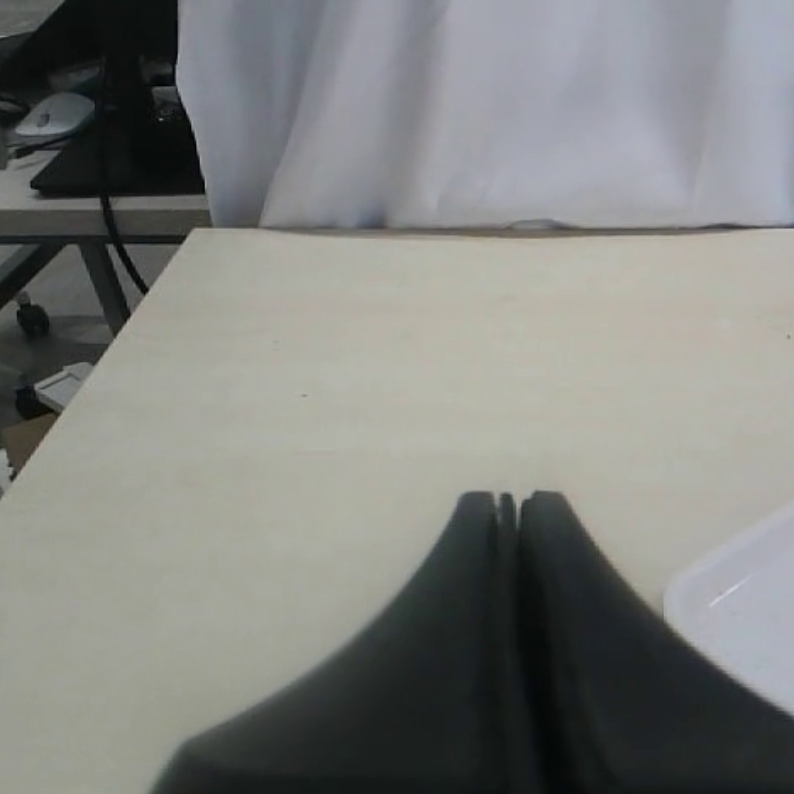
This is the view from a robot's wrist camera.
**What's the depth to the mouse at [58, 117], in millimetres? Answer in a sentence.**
The mouse at [58, 117] has a depth from the camera of 719 mm.

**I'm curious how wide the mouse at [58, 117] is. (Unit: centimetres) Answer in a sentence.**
For the mouse at [58, 117], the width is 5.6 cm.

